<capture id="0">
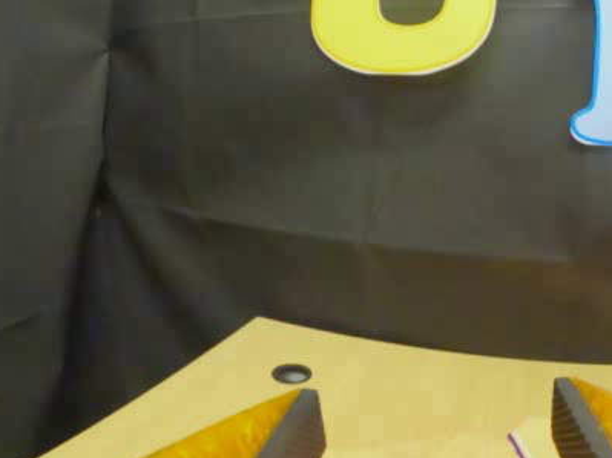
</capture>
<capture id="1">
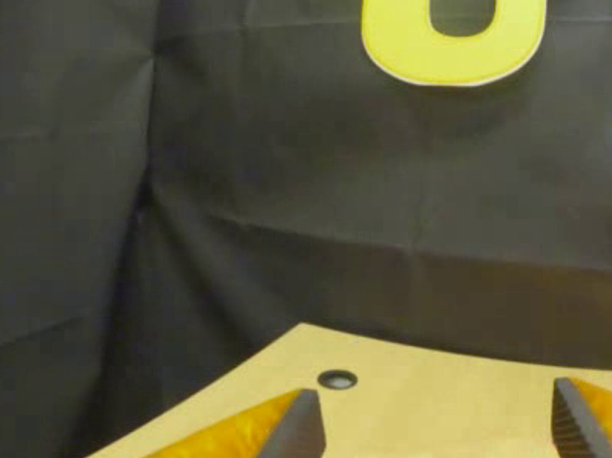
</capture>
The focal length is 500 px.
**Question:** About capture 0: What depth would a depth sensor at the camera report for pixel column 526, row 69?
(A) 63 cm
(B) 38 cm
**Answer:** A

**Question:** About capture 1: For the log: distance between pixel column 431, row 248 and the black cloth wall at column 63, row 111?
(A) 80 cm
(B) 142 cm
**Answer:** A

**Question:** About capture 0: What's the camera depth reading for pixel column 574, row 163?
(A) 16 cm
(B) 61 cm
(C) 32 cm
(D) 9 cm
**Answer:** B

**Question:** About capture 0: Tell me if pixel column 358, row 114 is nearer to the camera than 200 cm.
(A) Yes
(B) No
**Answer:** A

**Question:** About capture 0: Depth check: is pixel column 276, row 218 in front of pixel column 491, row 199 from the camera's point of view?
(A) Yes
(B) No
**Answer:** B

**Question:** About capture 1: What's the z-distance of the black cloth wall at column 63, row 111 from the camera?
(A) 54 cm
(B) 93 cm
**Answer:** B

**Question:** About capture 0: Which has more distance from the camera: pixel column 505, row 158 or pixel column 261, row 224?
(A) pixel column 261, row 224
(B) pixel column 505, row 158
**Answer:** A

